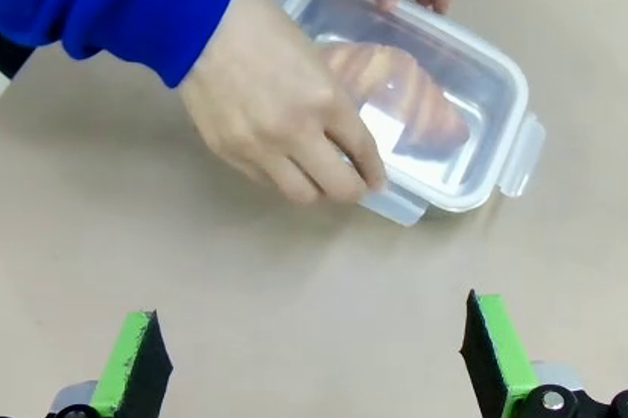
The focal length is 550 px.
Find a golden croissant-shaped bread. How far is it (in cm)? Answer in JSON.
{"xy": [385, 78], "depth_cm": 40.3}
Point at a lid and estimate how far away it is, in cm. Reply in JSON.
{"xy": [443, 101], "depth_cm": 41.1}
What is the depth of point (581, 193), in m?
0.428
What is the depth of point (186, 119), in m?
0.426
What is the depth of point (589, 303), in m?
0.395
